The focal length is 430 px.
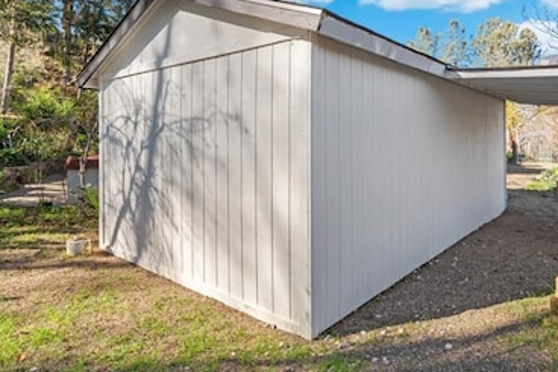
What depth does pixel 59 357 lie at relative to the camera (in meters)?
3.41

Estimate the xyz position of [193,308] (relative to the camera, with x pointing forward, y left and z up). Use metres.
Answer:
(4.26, 0.78, -1.12)

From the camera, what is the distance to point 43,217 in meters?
7.89

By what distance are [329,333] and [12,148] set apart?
10.8 meters

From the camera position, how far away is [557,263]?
17.3 feet

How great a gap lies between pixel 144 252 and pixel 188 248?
1046 mm

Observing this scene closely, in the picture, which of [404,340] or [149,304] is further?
[149,304]

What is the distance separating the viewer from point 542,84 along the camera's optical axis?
513cm

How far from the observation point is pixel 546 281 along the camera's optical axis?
15.2 ft

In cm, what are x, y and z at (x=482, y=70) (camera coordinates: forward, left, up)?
(485, -244, 138)

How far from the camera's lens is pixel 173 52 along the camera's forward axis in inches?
183

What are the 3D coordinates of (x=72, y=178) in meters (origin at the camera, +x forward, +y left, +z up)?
(9.17, 4.20, 0.21)

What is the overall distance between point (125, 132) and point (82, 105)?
7762mm

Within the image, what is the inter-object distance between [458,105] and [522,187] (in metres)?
8.04

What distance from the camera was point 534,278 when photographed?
4.75m

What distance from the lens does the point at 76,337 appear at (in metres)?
3.71

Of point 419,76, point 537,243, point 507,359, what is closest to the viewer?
point 507,359

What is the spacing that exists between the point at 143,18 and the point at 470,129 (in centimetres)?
511

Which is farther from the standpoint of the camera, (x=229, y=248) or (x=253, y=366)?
(x=229, y=248)

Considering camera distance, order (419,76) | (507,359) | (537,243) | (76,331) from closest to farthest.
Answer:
(507,359), (76,331), (419,76), (537,243)

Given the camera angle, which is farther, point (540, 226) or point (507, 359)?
point (540, 226)

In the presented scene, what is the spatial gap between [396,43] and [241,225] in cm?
228

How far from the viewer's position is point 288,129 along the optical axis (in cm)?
343
